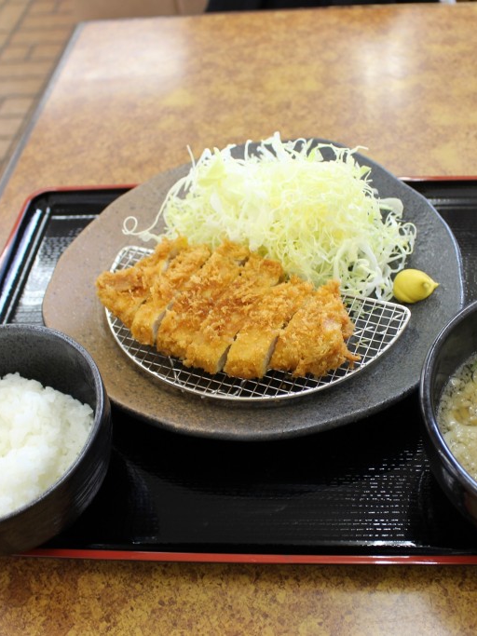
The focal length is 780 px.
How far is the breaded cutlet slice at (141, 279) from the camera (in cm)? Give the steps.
Edge pixels: (182, 239), (121, 320)
Actual size ≈ 6.8 cm
Apparent size = sqrt((182 - 121)^2 + (320 - 239)^2) = 101 px
Depth = focal length * actual size / apparent size = 780 * 6.8 / 101 = 52.5 cm
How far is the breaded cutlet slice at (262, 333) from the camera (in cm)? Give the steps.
Edge pixels: (294, 275), (236, 377)
Actual size ≈ 7.4 cm
Apparent size = sqrt((294 - 236)^2 + (377 - 275)^2) = 117 px
Depth = focal length * actual size / apparent size = 780 * 7.4 / 117 = 49.3 cm
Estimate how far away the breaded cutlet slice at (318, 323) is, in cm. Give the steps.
Edge pixels: (322, 285), (322, 377)
Actual size ≈ 5.7 cm
Apparent size = 377 - 285 = 92 px
Depth = focal length * actual size / apparent size = 780 * 5.7 / 92 = 48.3 cm
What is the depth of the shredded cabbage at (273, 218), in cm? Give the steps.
Edge pixels: (123, 219), (391, 291)
Actual size ≈ 20.2 cm
Apparent size = sqrt((391 - 123)^2 + (291 - 219)^2) = 278 px
Depth = focal length * actual size / apparent size = 780 * 20.2 / 278 = 56.7 cm
